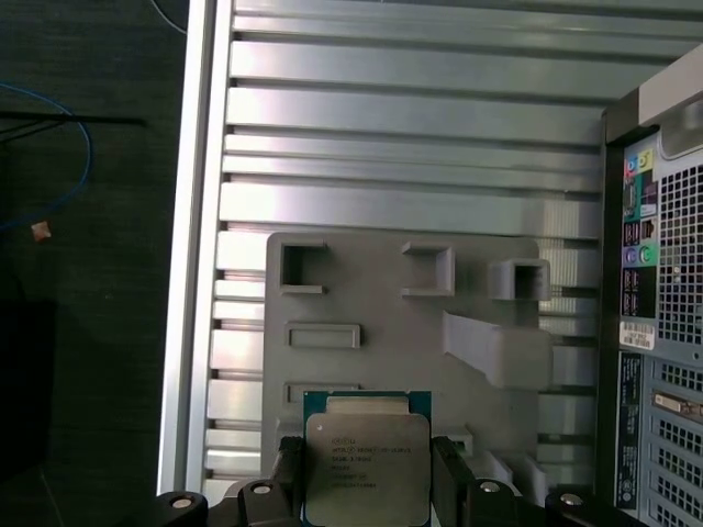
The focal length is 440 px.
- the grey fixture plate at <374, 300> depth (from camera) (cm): 34
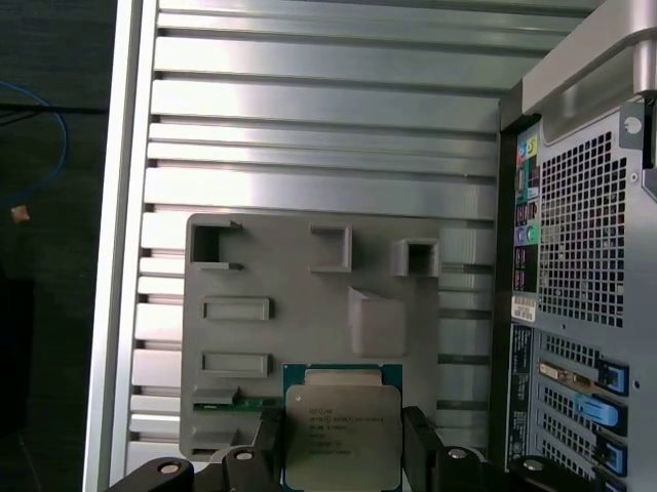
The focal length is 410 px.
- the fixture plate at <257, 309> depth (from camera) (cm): 34
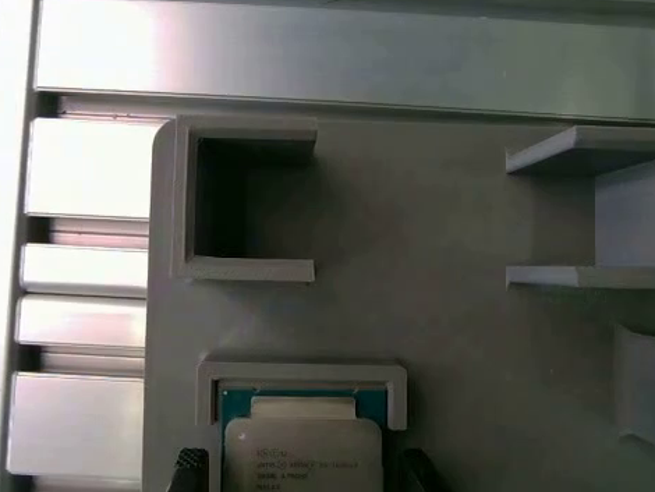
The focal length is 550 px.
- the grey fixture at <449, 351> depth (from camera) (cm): 17
